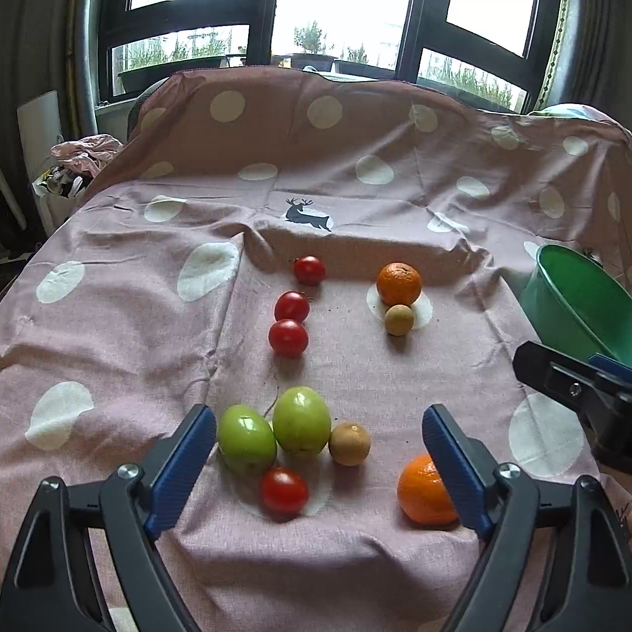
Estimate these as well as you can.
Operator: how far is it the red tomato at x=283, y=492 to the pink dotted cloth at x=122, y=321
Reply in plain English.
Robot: The distance separating the red tomato at x=283, y=492 and the pink dotted cloth at x=122, y=321 is roughly 20 centimetres.
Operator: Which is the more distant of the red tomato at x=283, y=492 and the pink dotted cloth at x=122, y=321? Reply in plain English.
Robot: Of the red tomato at x=283, y=492 and the pink dotted cloth at x=122, y=321, the more remote from the camera is the pink dotted cloth.
